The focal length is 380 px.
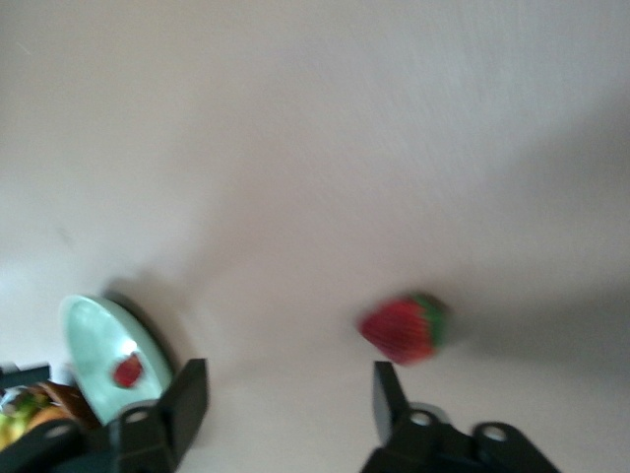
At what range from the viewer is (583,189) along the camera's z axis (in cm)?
14.1

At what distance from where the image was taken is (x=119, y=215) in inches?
13.85

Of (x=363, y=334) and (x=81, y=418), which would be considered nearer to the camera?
(x=363, y=334)

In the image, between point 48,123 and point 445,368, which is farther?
point 48,123

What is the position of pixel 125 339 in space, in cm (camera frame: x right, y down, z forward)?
(-21.3, 11.2, 41.9)

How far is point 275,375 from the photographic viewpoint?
0.928 feet

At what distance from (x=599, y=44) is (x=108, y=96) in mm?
322

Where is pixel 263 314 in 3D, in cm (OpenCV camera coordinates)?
(-3.8, 5.4, 27.0)

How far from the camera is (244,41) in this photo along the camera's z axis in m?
0.212

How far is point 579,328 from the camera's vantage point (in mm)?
154

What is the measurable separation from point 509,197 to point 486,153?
0.021 meters

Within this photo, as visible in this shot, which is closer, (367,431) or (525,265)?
(525,265)

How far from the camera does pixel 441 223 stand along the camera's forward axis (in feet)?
0.578

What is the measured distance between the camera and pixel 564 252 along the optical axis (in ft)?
0.493

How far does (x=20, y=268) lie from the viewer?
0.581 meters

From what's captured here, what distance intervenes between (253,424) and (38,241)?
1.292 feet

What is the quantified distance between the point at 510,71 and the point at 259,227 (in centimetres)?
16.2

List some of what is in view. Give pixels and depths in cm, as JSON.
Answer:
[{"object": "berry", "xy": [403, 328], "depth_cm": 18.9}, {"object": "plate", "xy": [94, 341], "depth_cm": 45.5}]
